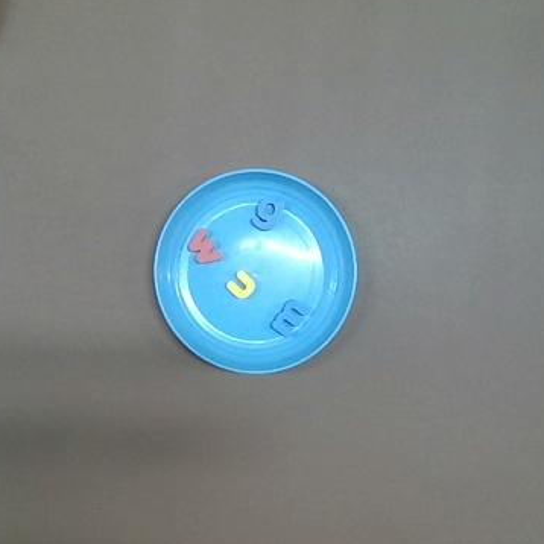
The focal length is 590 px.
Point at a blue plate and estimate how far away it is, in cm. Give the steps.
Position in the image: (254, 256)
Edge pixels: (255, 170), (255, 373)
Size in pixels = 373 - 170 = 203 px
Physical size ≈ 19.6 cm
Depth = focal length × physical size / size in pixels = 590 × 19.6 / 203 = 57.0 cm
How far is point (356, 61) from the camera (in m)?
0.567
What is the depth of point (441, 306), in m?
0.599
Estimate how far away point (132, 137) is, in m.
0.575
